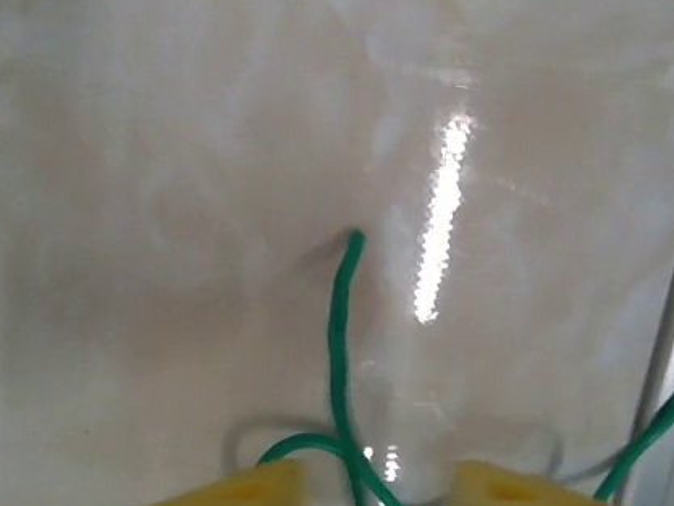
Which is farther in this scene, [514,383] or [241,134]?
[514,383]

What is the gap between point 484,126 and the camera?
0.362ft

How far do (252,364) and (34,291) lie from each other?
38mm

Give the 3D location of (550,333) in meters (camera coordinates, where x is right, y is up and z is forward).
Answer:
(0.042, -0.016, 0.123)

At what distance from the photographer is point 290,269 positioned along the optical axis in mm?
111

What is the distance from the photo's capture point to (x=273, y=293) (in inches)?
4.40

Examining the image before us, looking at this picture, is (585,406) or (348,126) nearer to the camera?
(348,126)

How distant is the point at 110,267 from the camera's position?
106 millimetres

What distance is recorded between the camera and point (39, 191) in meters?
0.101

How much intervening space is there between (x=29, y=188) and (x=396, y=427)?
0.077 metres

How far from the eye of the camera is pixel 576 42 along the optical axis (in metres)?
0.109

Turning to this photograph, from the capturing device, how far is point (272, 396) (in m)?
0.117

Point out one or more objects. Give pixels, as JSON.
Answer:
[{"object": "separate green strand", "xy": [338, 341]}]

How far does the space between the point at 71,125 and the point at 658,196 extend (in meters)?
0.105

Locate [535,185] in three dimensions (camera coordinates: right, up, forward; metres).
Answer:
(0.037, 0.012, 0.115)

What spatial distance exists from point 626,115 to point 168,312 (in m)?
0.089

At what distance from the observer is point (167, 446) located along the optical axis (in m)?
0.116
